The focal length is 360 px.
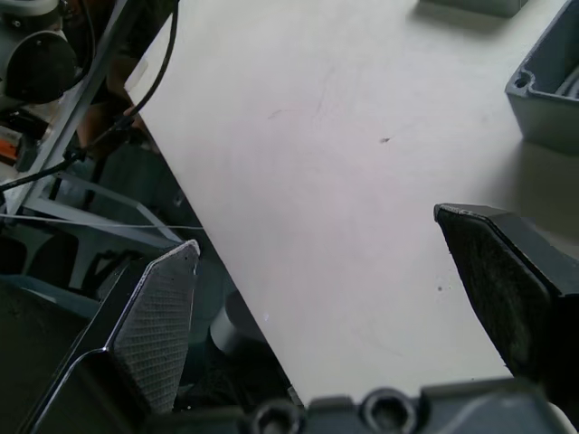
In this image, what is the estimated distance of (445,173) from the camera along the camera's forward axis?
19.6cm

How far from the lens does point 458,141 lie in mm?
199

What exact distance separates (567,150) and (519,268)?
13.3 cm

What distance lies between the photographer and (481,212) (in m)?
0.083

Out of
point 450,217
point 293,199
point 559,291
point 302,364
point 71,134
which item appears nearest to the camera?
point 559,291

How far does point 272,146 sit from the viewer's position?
296 mm

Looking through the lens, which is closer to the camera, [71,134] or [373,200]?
[373,200]

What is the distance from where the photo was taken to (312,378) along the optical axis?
0.192 metres

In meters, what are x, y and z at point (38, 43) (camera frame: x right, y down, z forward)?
(-0.199, -0.136, 0.276)

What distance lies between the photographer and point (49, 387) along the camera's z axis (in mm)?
56

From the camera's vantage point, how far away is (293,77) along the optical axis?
317 mm

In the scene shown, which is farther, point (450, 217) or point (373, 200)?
point (373, 200)

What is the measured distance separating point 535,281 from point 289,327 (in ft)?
0.549

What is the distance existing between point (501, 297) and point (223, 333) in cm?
32.5

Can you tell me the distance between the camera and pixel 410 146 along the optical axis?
217 millimetres

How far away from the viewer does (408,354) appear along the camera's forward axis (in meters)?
0.168

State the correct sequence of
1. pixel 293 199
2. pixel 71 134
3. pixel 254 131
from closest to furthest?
1. pixel 293 199
2. pixel 254 131
3. pixel 71 134

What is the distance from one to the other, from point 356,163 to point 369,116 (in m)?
0.038

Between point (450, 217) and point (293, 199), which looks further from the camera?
point (293, 199)

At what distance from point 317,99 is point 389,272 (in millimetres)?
160

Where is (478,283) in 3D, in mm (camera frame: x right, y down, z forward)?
(45, 16, 84)

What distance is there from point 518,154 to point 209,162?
0.255 meters

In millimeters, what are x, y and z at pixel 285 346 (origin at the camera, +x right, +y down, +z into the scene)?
(-3, 78, 210)
